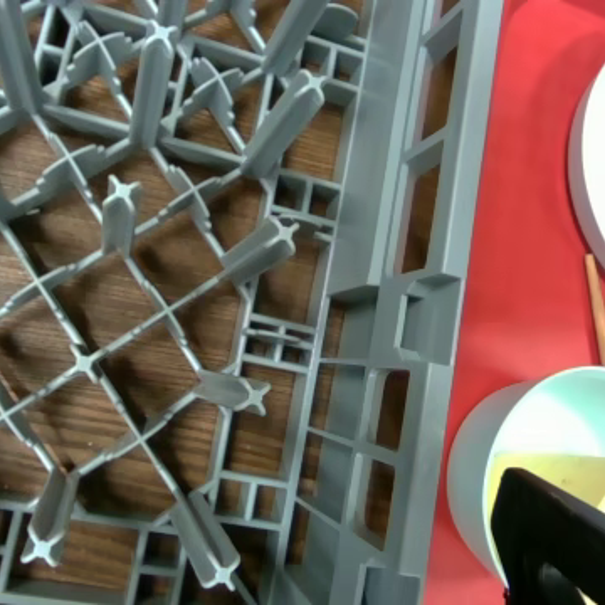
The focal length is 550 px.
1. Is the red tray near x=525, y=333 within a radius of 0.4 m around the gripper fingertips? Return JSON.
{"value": true}
